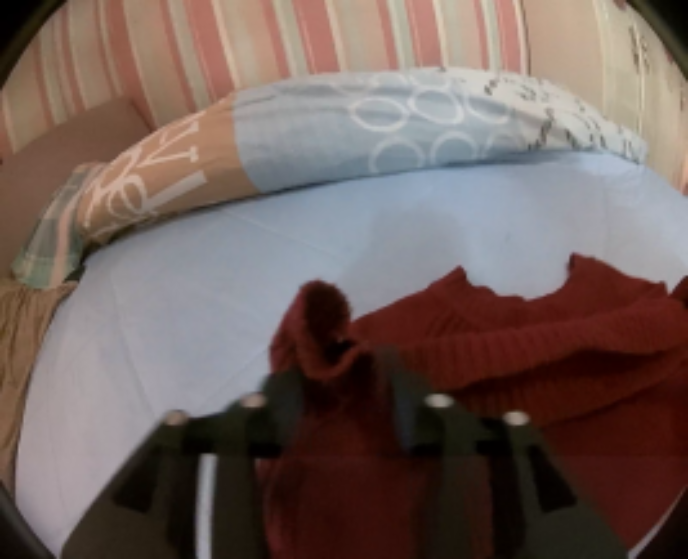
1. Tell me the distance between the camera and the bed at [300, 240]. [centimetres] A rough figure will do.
Around 31 cm.
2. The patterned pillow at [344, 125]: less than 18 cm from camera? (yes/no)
No.
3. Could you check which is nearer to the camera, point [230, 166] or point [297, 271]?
Point [297, 271].
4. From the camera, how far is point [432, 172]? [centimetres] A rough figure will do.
Around 38 cm.
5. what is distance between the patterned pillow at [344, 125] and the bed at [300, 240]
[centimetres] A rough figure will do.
Around 20 cm.
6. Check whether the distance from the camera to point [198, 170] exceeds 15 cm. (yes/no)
Yes.
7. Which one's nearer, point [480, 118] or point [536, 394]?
Point [536, 394].
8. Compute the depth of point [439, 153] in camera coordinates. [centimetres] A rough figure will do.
Around 37 cm.
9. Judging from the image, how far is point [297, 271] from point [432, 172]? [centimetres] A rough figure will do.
Around 28 cm.
